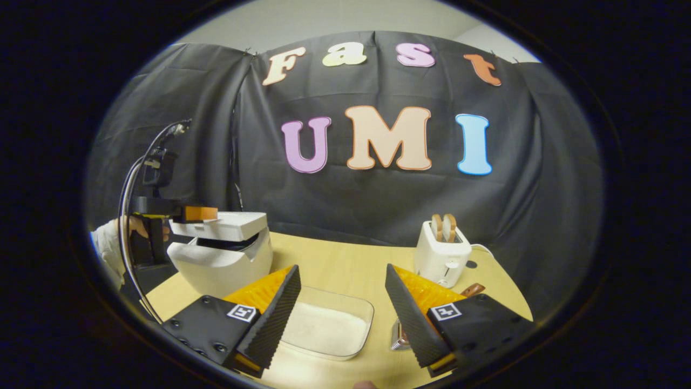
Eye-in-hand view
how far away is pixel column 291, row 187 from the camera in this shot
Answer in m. ~0.881 meters
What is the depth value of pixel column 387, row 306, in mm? ~372 millimeters
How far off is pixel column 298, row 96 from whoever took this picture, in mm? ~715 millimeters
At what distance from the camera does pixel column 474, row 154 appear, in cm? ~60.4 centimeters
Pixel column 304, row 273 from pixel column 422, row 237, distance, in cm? ~41.7 centimeters
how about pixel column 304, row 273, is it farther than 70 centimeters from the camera No
